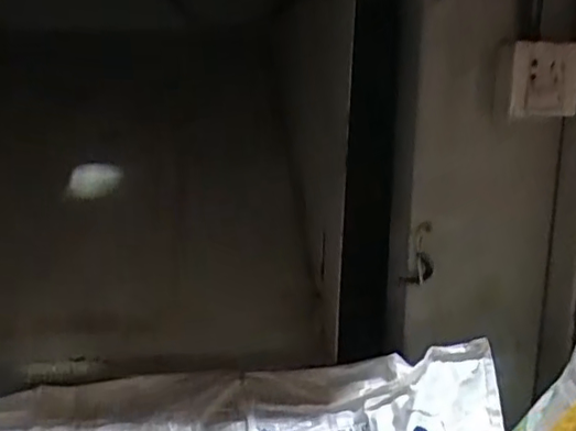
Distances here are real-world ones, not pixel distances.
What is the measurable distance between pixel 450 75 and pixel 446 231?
19.9cm

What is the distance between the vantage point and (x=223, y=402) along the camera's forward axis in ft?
2.709

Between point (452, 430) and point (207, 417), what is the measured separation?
286mm

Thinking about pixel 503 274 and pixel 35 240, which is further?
pixel 35 240

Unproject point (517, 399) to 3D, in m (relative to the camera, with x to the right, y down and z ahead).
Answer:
(0.320, 0.258, 0.945)

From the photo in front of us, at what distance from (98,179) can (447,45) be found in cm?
63.3

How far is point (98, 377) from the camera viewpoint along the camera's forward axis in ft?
2.809

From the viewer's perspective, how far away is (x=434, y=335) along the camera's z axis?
2.987 ft

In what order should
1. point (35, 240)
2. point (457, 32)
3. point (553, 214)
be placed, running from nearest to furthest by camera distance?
1. point (457, 32)
2. point (553, 214)
3. point (35, 240)

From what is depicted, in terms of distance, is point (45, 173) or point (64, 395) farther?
point (45, 173)

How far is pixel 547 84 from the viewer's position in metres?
0.820

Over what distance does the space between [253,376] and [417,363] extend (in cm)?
20.8

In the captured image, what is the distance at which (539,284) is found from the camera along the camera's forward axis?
2.999ft

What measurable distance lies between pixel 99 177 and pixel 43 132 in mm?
115

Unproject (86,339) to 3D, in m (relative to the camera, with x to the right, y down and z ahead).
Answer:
(-0.276, 0.170, 0.930)

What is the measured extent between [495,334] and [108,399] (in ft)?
1.675

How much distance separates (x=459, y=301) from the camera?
2.956 feet

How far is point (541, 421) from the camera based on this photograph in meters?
0.725

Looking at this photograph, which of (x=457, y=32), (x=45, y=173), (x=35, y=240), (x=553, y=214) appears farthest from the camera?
(x=45, y=173)

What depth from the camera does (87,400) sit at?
81.7 cm

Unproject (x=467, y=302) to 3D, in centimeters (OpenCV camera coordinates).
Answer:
(24.0, 11.7, 90.4)

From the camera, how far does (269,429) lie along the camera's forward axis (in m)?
0.803

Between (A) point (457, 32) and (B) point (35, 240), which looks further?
(B) point (35, 240)
